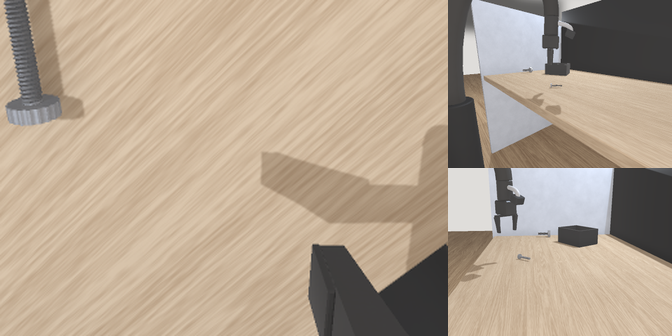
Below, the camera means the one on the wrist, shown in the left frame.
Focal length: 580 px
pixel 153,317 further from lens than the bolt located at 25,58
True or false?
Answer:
true
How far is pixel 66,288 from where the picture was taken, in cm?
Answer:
25.2cm
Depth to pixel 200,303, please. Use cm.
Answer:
25.5cm
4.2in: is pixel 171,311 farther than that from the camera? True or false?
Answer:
true
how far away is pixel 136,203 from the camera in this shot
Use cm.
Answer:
23.4cm
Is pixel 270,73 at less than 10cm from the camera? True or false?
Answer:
false
